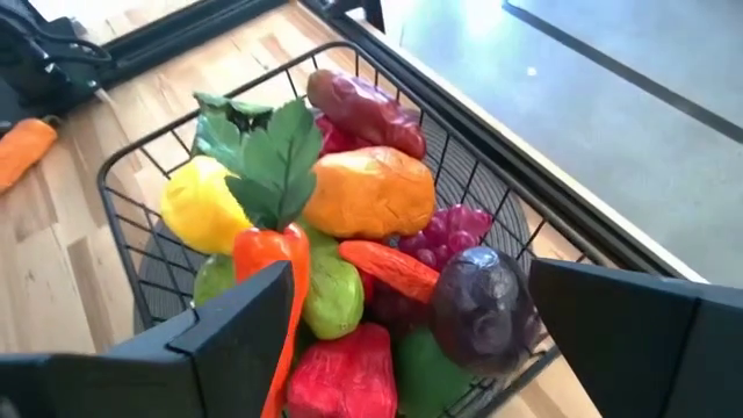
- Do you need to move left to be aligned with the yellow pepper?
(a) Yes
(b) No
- (a)
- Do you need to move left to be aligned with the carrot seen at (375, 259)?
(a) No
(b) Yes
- (b)
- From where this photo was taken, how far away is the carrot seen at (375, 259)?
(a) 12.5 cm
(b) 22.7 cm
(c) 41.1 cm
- (b)
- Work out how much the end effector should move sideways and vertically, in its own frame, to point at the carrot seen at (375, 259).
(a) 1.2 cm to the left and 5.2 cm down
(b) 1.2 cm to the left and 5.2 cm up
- (a)
